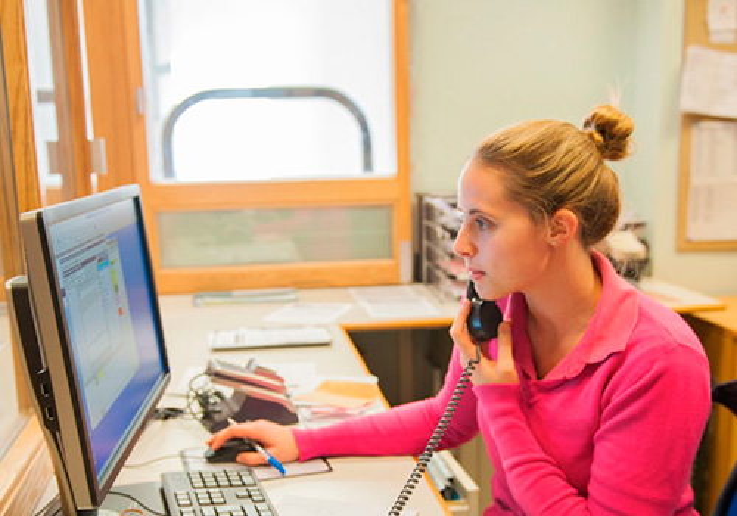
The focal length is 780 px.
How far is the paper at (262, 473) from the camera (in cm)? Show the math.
Endpoints: (179, 456), (331, 471)
Real size ≈ 25.3 cm
Apparent size = √((331 − 179)² + (471 − 456)²) = 153 px
Distance from the camera = focal length × real size / apparent size = 780 × 25.3 / 153 = 129.0 cm
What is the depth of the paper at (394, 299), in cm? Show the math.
Endpoints: (349, 290), (438, 313)
Real size ≈ 30.7 cm
Apparent size = √((438 − 349)² + (313 − 290)²) = 92 px
Distance from the camera = focal length × real size / apparent size = 780 × 30.7 / 92 = 260.3 cm
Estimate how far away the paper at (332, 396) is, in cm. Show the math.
Endpoints: (297, 396), (375, 401)
Real size ≈ 16.7 cm
Apparent size = √((375 − 297)² + (401 − 396)²) = 78 px
Distance from the camera = focal length × real size / apparent size = 780 × 16.7 / 78 = 167.0 cm
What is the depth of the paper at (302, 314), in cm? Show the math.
Endpoints: (266, 315), (345, 315)
Real size ≈ 24.6 cm
Apparent size = 345 − 266 = 79 px
Distance from the camera = focal length × real size / apparent size = 780 × 24.6 / 79 = 242.9 cm
